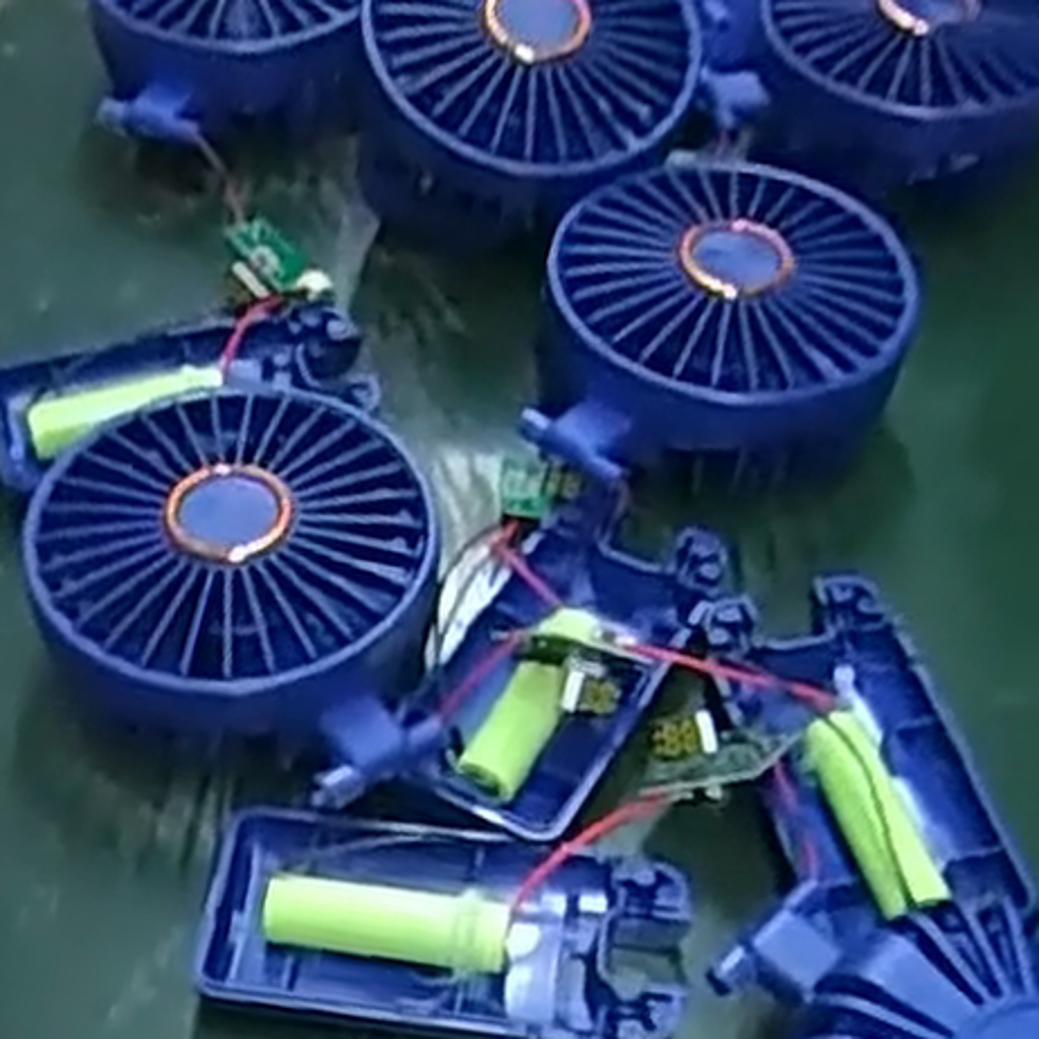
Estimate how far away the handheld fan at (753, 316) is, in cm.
43.4
